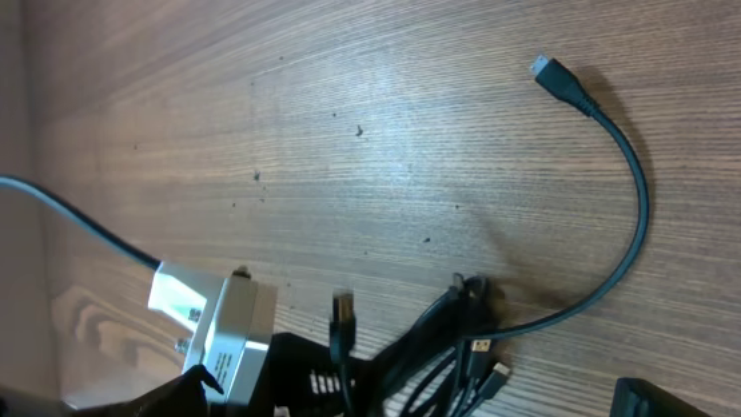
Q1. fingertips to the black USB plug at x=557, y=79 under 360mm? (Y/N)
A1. Y

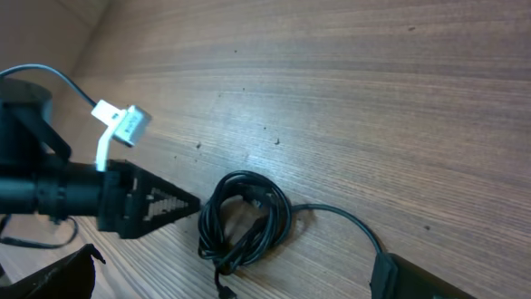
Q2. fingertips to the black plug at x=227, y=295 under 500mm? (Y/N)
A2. Y

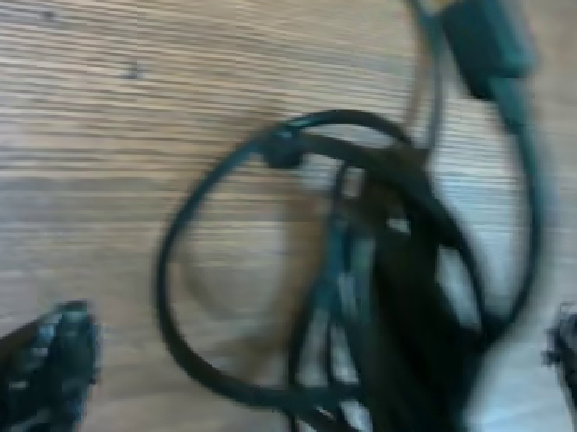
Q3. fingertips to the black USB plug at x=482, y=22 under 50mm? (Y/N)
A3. N

